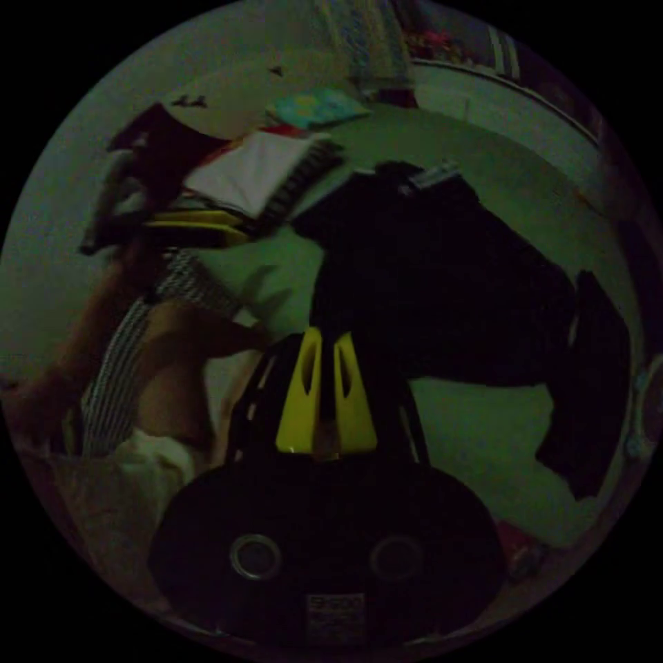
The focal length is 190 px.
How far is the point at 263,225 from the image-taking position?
43.7 centimetres

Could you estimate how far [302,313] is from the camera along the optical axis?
39.8cm
